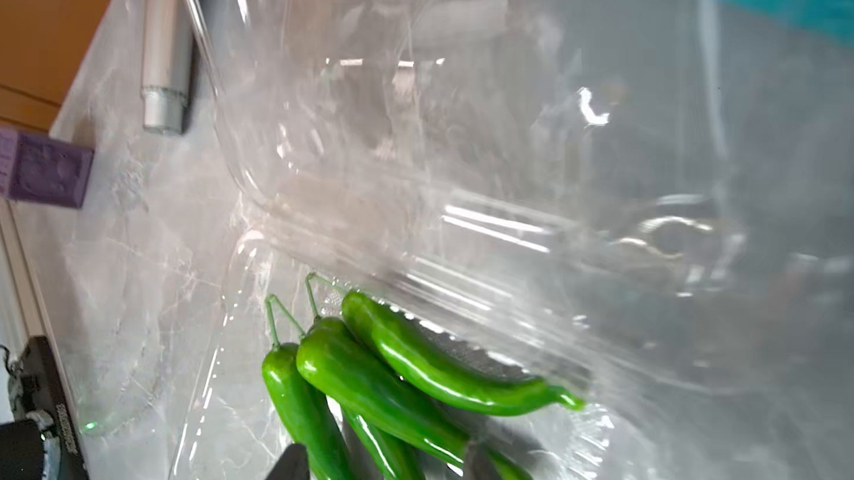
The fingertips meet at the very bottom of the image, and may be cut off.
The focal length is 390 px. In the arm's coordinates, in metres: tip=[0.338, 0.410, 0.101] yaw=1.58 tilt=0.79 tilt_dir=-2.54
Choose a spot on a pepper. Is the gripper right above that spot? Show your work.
Pepper: pixel (384, 330)
Going straight down, the gripper lands at: (470, 407)
Offset right in the image ≈ -0.034 m
Offset up in the image ≈ 0.027 m
Image right, in the arm's axes = (cos(yaw), sin(yaw)) = (cos(1.58), sin(1.58)) = (-0.009, 1.000)
Image up, in the arm's axes = (-sin(yaw), cos(yaw)) = (-1.000, -0.009)
Move = offset right * image right + offset up * image up = -0.034 * (-0.009, 1.000) + 0.027 * (-1.000, -0.009) = (-0.027, -0.034) m
Target = tip + move = (0.338, 0.410) + (-0.027, -0.034) = (0.311, 0.376) m
Length of the move = sqrt((-0.027)^2 + (-0.034)^2) = 0.043 m
Lined up (within 0.02 m)? 0.043 >= 0.02, so no
